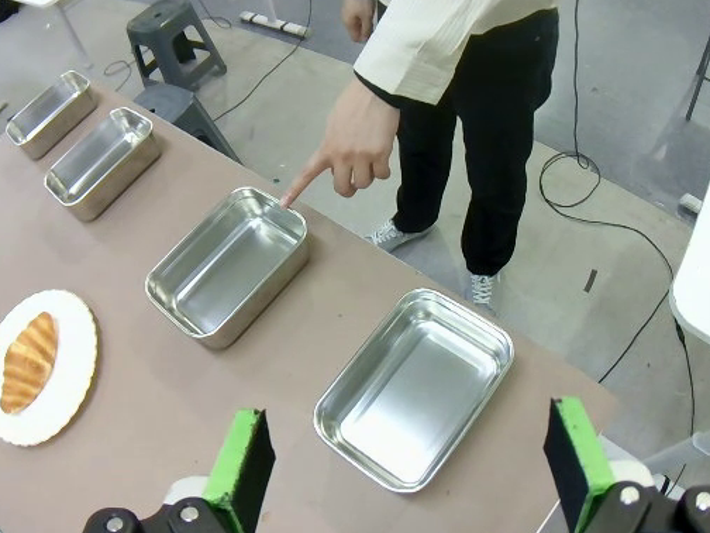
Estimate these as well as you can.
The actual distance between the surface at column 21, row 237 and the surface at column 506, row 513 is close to 3 feet.
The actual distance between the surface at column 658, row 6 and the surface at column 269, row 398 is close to 10 feet.
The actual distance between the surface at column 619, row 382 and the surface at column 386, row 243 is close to 3 feet.
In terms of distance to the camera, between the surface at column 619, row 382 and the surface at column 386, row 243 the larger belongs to the surface at column 386, row 243.
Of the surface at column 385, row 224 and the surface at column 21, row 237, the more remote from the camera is the surface at column 385, row 224.
